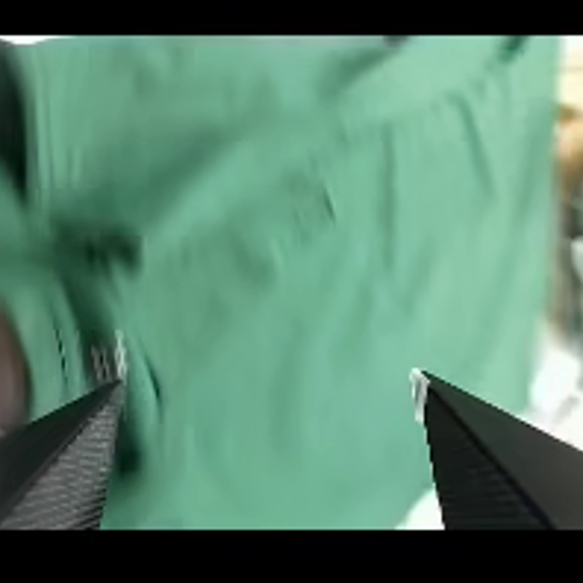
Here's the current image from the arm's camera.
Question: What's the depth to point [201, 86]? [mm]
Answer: Maybe 355 mm.

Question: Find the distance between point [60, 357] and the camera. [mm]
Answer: 310 mm from the camera.

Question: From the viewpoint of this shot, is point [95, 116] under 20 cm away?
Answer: No

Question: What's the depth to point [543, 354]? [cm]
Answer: 83.2 cm, roughly.

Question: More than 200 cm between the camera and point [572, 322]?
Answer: No

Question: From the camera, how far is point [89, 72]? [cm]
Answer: 31.0 cm from the camera.

